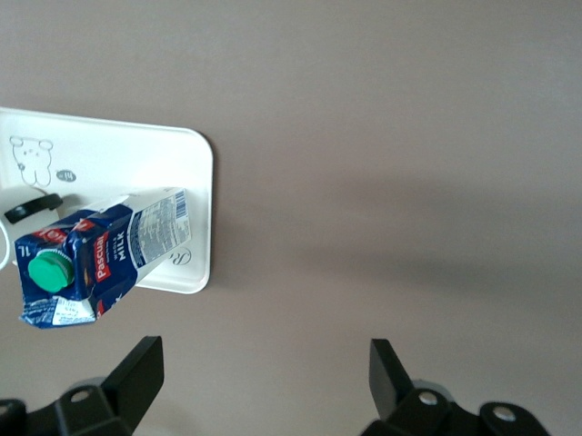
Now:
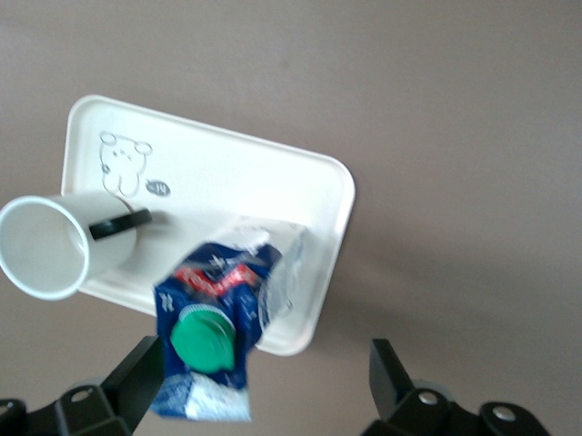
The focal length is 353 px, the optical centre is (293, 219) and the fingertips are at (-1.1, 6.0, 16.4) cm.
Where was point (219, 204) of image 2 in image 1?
[116, 181]
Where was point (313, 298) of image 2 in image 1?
[205, 245]
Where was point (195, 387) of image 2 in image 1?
[57, 305]
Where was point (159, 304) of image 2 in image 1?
[19, 253]
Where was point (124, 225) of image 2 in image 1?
[34, 208]
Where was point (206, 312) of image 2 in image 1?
[47, 252]
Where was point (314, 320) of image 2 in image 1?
[208, 262]
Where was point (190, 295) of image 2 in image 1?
[41, 244]
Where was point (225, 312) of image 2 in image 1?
[62, 251]
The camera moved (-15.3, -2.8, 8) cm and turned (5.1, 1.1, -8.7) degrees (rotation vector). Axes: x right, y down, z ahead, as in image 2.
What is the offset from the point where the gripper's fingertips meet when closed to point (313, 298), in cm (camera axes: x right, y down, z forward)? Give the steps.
Same point in image 1: (205, 245)
Lens distortion: small
With the camera's turn undone = (205, 245) rotated by (-5.1, -1.1, 8.7) degrees = (192, 263)
Disparity in x = 192 - 313 = -121 px
Pixels from centre = 192 - 293 = -101 px
Depth = (focal length · move right - pixels from centre · move ahead) / disparity = (353 · (-15.3) - (-101) · 8) / (-121) = (-5400.9 - (-808)) / (-121) = -4592.9 / (-121) = 38.0 cm
Right of the camera = (x - centre x) · depth / focal length = (313 - 293) · 38.0 / 353 = 2.2 cm
Down from the camera = (y - centre y) · depth / focal length = (298 - 219) · 38.0 / 353 = 8.5 cm
Offset = (right, down, depth) - fingertips = (2.2, 8.5, 38.0) - (-1.1, 6.0, 16.4) = (3.3, 2.5, 21.6) cm
Is that point where the fingertips would close? no
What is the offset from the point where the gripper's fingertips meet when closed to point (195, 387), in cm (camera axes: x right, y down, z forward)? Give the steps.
Same point in image 1: (57, 305)
Lens distortion: small
With the camera's turn undone = (57, 305) rotated by (-5.1, -1.1, 8.7) degrees = (29, 301)
Disparity in x = 29 - 195 = -166 px
Pixels from centre = 29 - 293 = -264 px
Depth = (focal length · move right - pixels from centre · move ahead) / disparity = (353 · (-15.3) - (-264) · 8) / (-166) = (-5400.9 - (-2112)) / (-166) = -3288.9 / (-166) = 19.8 cm
Right of the camera = (x - centre x) · depth / focal length = (195 - 293) · 19.8 / 353 = -5.5 cm
Down from the camera = (y - centre y) · depth / focal length = (387 - 219) · 19.8 / 353 = 9.4 cm
Offset = (right, down, depth) - fingertips = (-5.5, 9.4, 19.8) - (-1.1, 6.0, 16.4) = (-4.4, 3.4, 3.4) cm
Is that point where the fingertips would close? no
